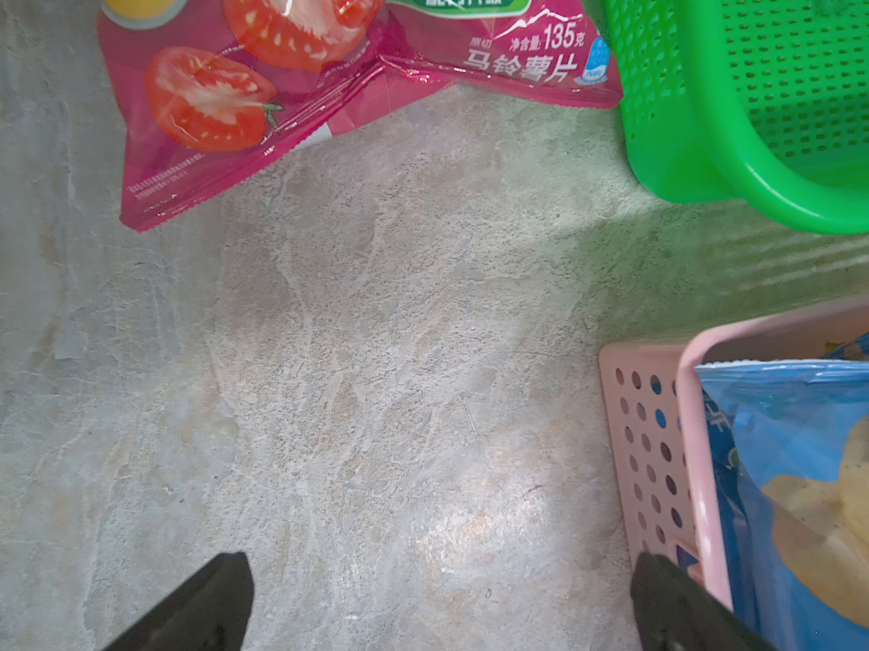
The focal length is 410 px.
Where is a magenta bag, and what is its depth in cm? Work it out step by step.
Position in the image: (263, 46)
Edge pixels: (114, 88), (596, 28)
Apparent size = sqrt((596 - 114)^2 + (88 - 28)^2) = 486 px
True size ≈ 16.9 cm
Distance from the camera = focal length * true size / apparent size = 410 * 16.9 / 486 = 14.3 cm
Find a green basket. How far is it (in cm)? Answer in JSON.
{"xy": [837, 79], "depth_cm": 26.3}
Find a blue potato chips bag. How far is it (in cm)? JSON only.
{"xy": [796, 406], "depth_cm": 14.7}
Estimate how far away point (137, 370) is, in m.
0.199
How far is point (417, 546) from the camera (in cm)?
22.3
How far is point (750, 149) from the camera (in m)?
0.139
